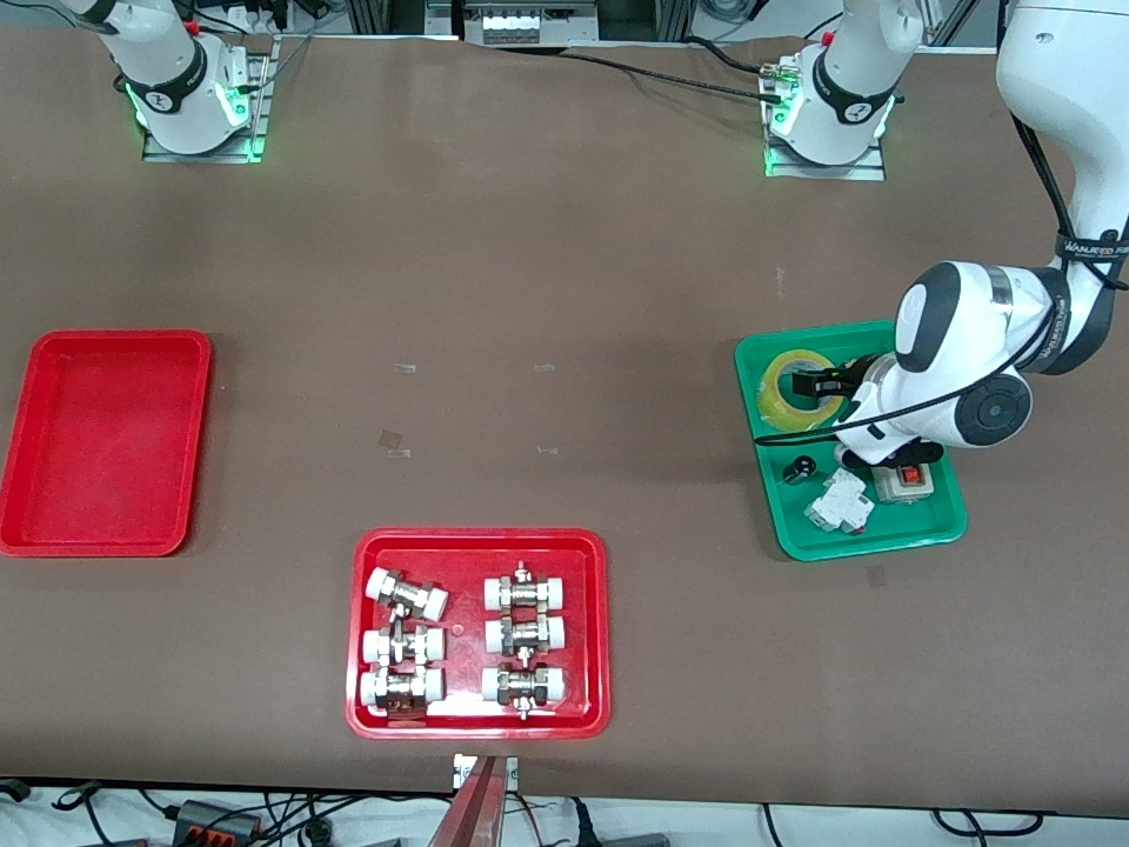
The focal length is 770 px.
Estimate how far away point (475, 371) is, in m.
1.15
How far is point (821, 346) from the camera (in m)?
1.15
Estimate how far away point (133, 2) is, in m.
1.04
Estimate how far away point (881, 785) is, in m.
0.96
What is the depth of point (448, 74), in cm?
131.0
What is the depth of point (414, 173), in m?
1.26
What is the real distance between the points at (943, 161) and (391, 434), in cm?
100.6
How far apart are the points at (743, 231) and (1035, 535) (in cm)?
60.2
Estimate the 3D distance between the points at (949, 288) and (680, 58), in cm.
81.1
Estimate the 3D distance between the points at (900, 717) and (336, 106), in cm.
125.3
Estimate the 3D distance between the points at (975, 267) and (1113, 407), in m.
0.61
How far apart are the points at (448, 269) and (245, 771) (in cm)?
75.6
